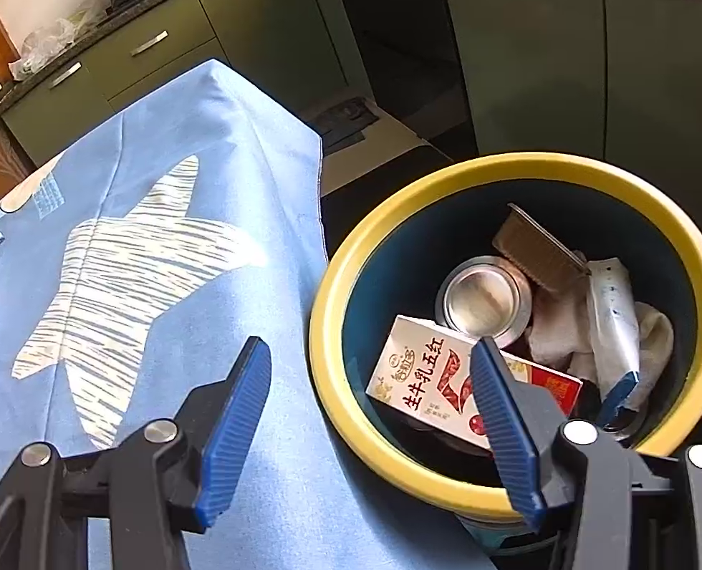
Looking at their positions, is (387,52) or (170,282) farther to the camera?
(387,52)

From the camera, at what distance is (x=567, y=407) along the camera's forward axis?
20.2 cm

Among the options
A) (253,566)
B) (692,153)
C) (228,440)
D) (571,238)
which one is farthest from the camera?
(692,153)

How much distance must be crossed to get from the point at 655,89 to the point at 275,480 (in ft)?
1.950

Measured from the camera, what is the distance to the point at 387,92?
1.345 m

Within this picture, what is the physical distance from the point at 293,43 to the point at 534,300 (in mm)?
1541

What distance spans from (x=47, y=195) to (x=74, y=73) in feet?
3.981

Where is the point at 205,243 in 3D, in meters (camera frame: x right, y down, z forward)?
(-0.087, -0.023, 0.253)

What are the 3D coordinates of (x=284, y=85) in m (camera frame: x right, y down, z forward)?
(-0.263, -0.764, 1.565)

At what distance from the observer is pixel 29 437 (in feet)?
0.659

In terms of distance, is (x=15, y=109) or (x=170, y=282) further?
(x=15, y=109)

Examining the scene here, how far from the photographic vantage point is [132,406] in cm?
19.4

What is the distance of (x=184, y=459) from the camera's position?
3.04 inches

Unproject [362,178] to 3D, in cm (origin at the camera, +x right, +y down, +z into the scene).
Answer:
(3.5, -34.0, 138.1)

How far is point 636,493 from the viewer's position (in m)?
0.062

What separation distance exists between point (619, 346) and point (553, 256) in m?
0.068

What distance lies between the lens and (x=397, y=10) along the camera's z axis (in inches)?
36.53

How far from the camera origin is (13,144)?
1.250 meters

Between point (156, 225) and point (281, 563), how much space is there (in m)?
0.236

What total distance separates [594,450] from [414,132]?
58.84 inches

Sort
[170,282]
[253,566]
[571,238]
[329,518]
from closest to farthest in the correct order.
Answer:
[253,566] < [329,518] < [170,282] < [571,238]

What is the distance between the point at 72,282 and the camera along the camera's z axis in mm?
280

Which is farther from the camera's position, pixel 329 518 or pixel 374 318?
pixel 374 318
